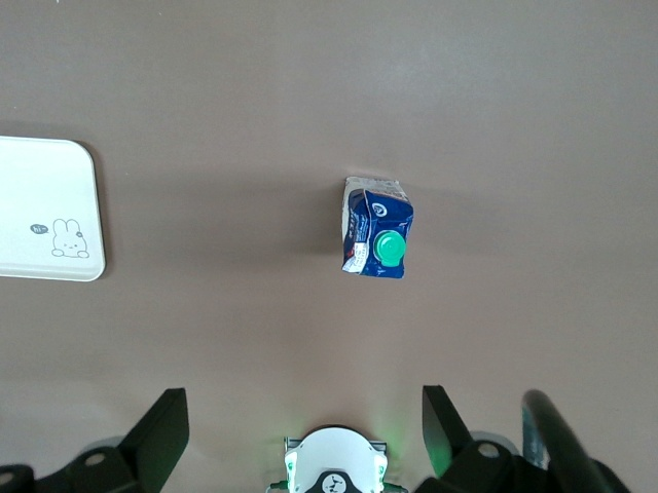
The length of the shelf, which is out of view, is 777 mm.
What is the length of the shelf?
777 mm.
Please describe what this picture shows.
The picture shows a plain grey-beige surface with a small blue and white carton with a green cap, part of a white object with rounded corners and a rabbit drawing at the left, and the black and white parts of a gripper along the bottom edge.
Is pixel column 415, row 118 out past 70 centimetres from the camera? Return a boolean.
False
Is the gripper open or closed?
The gripper is open.
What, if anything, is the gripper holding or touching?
Nothing.
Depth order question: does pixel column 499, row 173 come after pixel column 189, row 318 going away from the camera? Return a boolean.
False
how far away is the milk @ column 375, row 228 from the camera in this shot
40 centimetres
